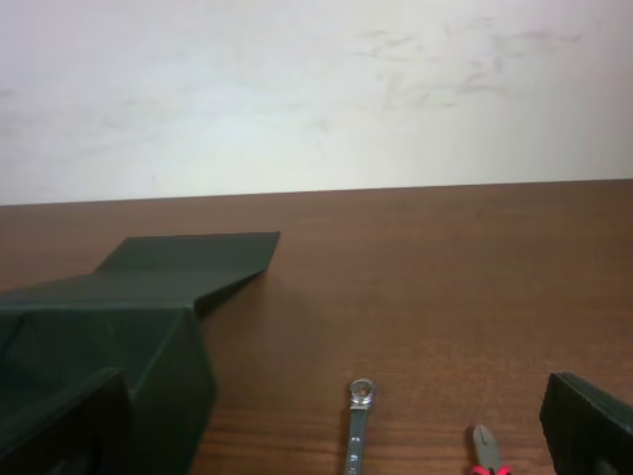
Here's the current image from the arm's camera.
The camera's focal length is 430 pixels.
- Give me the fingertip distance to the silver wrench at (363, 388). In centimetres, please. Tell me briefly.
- The silver wrench at (363, 388) is located 25.1 centimetres from the end effector's fingertips.
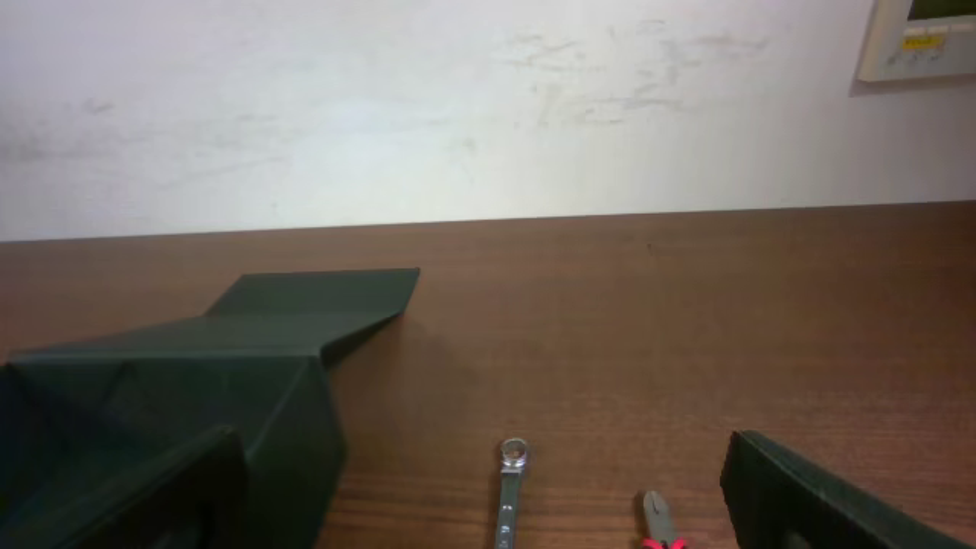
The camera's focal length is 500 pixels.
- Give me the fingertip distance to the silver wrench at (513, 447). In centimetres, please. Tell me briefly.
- The silver wrench at (513, 447) is located 25.1 centimetres from the end effector's fingertips.
